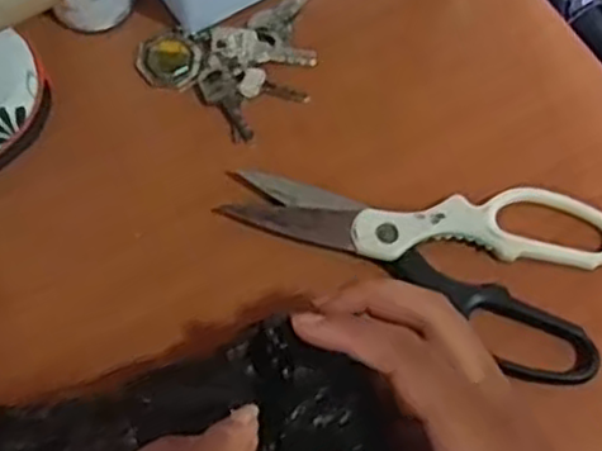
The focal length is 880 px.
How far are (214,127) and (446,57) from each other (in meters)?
0.140

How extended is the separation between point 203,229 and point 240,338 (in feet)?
0.332

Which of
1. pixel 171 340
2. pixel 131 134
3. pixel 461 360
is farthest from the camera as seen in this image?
pixel 131 134

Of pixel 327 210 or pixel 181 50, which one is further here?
pixel 181 50

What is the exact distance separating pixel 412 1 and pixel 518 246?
16.4 centimetres

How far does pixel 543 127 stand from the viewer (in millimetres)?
488

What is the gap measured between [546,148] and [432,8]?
108 millimetres

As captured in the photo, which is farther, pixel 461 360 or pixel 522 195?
pixel 522 195

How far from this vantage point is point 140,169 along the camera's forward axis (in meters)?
0.467

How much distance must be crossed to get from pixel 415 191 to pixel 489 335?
88 mm

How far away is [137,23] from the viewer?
504mm

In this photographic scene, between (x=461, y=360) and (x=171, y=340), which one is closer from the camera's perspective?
(x=461, y=360)

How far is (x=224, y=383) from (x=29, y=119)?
19.6 cm

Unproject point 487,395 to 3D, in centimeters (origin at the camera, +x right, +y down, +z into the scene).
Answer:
(7.2, 6.6, 33.5)

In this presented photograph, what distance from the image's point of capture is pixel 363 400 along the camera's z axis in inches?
14.26

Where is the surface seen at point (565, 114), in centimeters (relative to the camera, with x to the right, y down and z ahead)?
(14.6, -6.1, 48.9)

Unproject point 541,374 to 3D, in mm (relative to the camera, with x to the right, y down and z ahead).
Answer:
(116, 72, 420)

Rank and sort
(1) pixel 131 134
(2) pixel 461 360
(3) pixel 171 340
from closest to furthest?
(2) pixel 461 360 → (3) pixel 171 340 → (1) pixel 131 134

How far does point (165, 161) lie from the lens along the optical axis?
18.46 inches

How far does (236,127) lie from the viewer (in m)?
0.473

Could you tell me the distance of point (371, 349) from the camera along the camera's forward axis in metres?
0.330

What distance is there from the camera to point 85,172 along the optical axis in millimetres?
466

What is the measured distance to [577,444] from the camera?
1.324 feet
